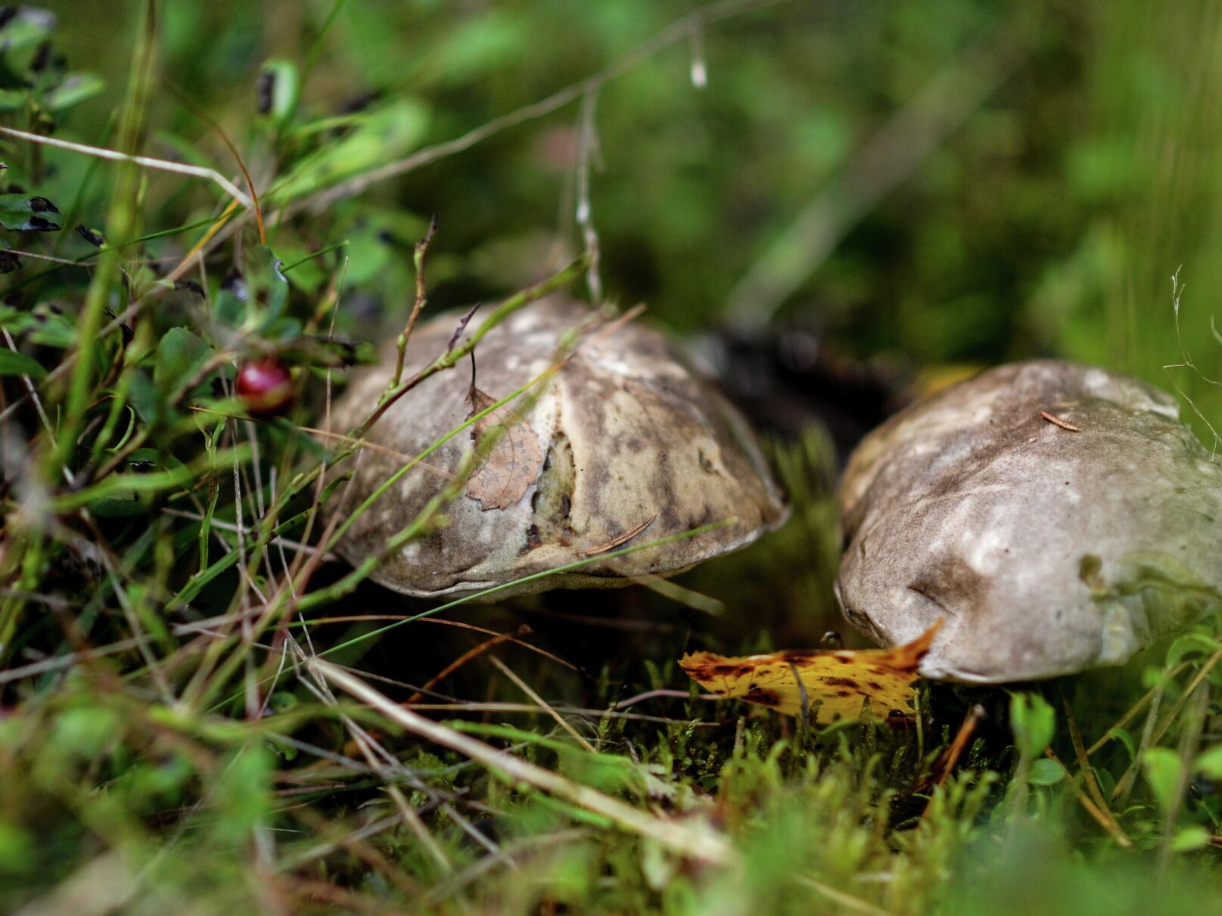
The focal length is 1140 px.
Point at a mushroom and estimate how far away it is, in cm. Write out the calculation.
Location: (557, 458)
Edges: (361, 462), (762, 458)
Apparent size = √((762 - 361)² + (462 - 458)²) = 401 px
Physical size ≈ 7.2 cm
Depth = focal length · physical size / apparent size = 1140 · 7.2 / 401 = 20.5 cm
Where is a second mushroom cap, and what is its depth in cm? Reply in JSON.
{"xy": [1045, 523], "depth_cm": 18.0}
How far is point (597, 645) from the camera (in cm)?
23.3
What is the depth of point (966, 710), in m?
0.20
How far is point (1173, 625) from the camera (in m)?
0.17
